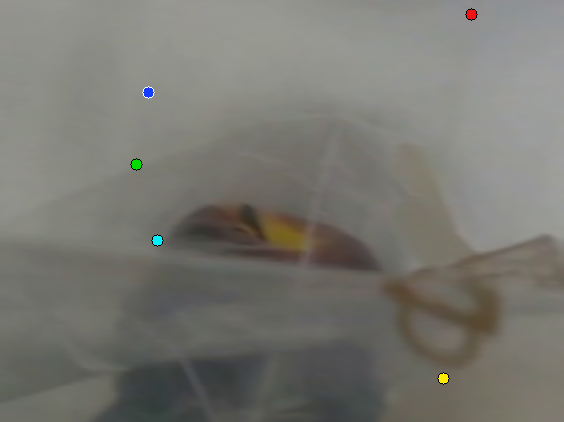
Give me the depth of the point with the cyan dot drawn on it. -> Estimated at 22.6cm.
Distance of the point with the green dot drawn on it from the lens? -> Maybe 22.8cm.
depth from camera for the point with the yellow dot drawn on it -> Looks like 23.0cm.
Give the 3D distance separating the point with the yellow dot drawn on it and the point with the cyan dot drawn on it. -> Best guess: 10.7cm.
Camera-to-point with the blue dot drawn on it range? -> I'd estimate 22.9cm.
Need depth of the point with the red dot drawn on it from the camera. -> The depth is 23.8cm.
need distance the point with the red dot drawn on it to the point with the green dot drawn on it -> I'd say 12.2cm.
